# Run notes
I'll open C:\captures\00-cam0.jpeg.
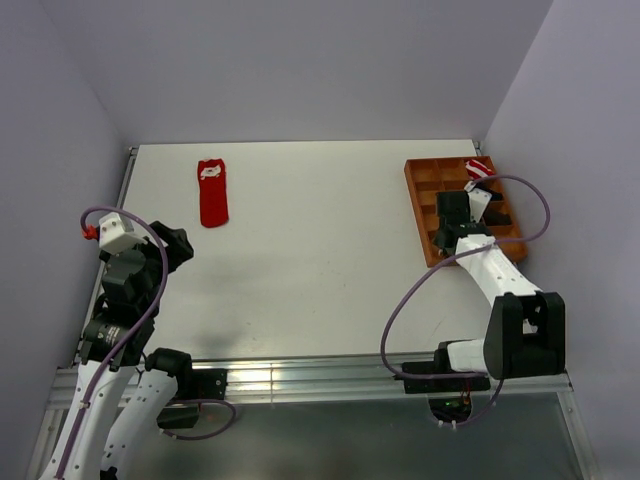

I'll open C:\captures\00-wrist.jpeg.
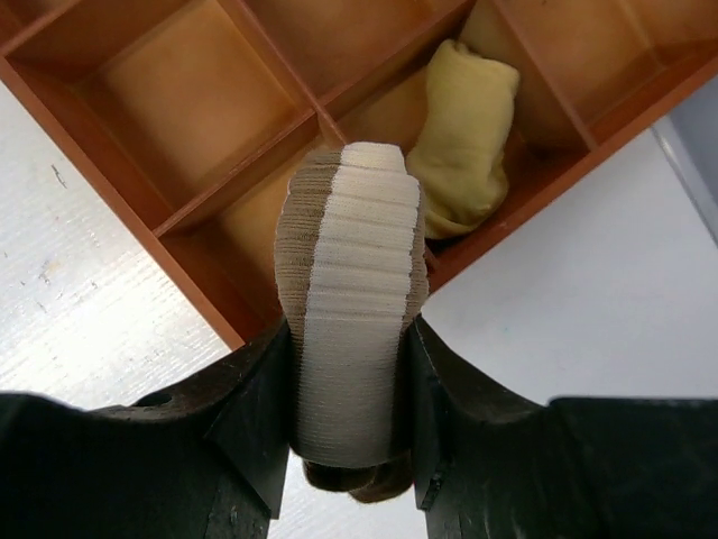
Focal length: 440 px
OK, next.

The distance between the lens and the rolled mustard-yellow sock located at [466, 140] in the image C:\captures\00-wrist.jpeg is 19 centimeters.
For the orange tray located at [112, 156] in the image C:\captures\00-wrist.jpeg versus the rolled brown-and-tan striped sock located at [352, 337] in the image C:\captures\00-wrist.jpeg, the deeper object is the orange tray.
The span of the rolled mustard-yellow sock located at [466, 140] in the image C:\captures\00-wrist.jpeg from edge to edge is 4 centimeters.
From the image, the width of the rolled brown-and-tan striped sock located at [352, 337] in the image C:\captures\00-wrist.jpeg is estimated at 4 centimeters.
